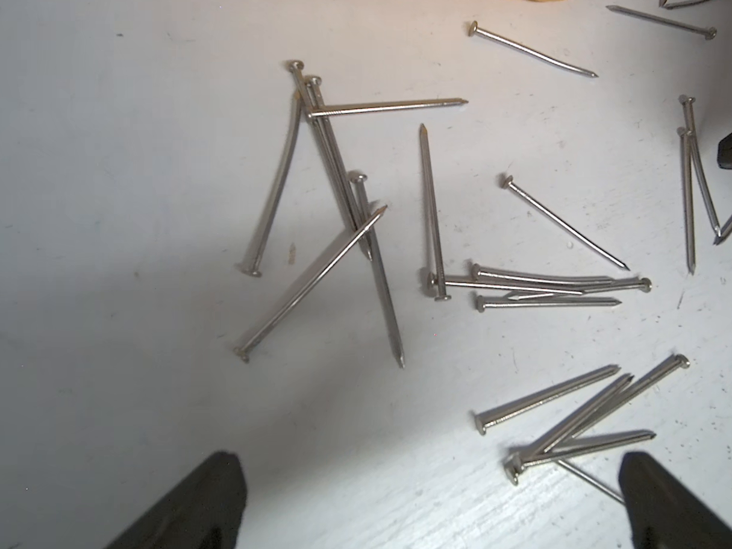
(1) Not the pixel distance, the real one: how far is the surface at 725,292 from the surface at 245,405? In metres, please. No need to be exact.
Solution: 0.23 metres
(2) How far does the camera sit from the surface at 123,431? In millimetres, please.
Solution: 151 millimetres
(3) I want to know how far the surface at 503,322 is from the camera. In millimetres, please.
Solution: 170 millimetres
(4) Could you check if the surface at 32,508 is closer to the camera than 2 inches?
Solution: No
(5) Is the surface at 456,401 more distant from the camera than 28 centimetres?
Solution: No
